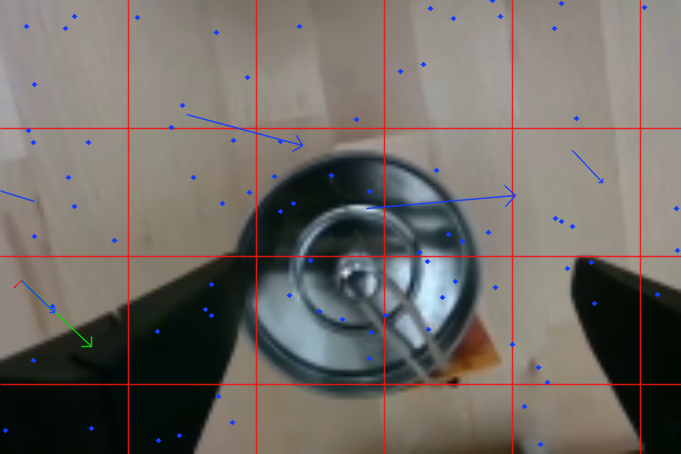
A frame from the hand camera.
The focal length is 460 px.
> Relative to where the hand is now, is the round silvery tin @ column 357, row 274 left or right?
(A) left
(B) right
(A)
